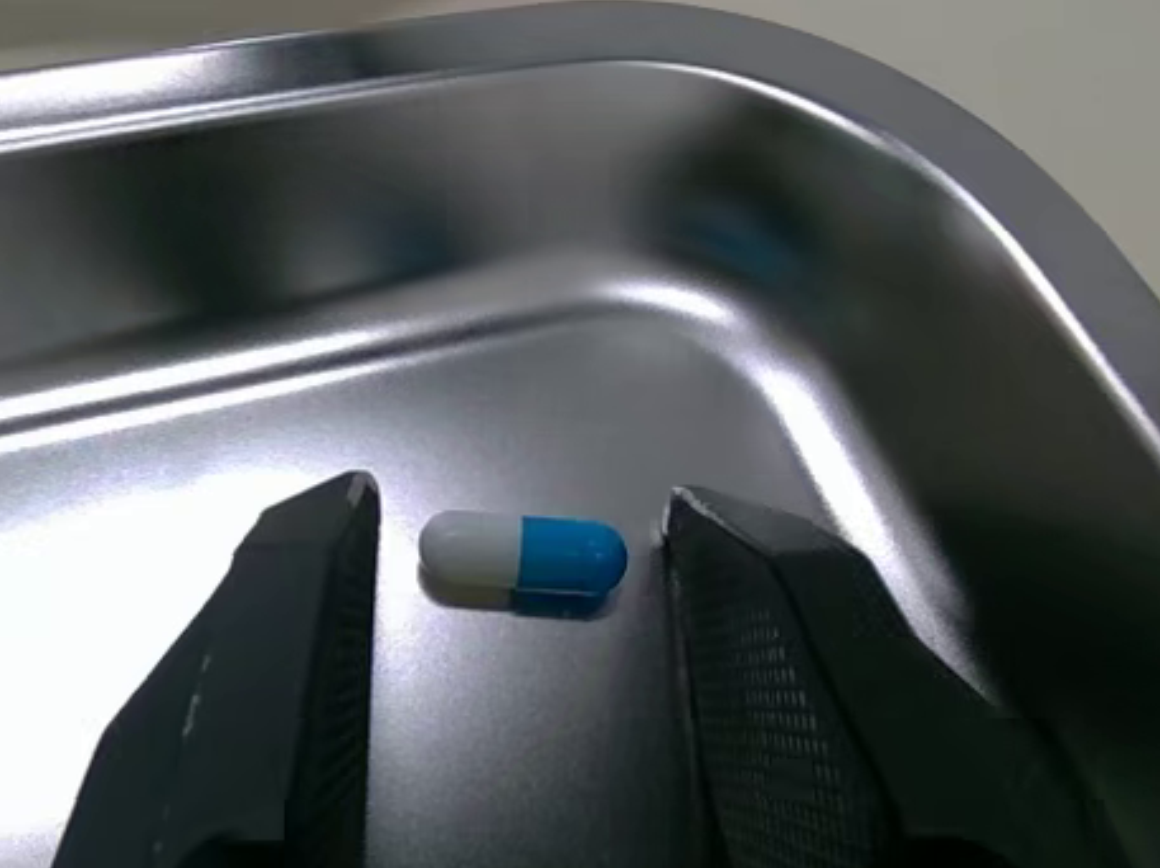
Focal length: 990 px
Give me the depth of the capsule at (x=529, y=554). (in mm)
Somewhere near 101 millimetres.
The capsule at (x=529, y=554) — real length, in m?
Probably 0.021 metres.
